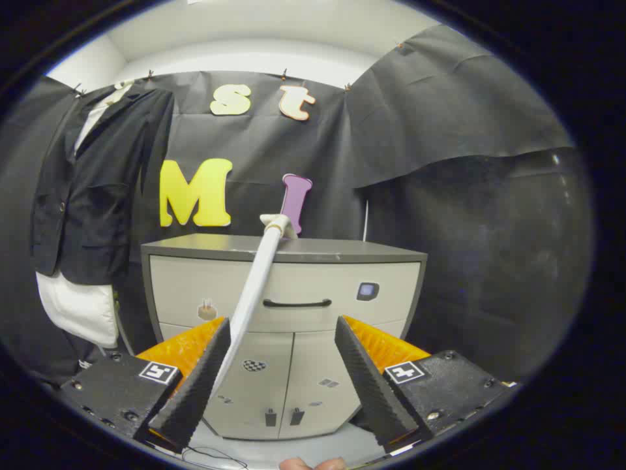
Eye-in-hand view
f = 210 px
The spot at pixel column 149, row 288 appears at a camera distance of 28.6 centimeters.
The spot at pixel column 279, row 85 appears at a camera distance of 85.7 centimeters.
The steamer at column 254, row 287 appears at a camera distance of 28.5 centimeters.
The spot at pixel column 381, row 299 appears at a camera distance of 38.7 centimeters.
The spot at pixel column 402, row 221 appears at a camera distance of 74.7 centimeters.
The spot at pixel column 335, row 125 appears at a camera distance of 94.6 centimeters.
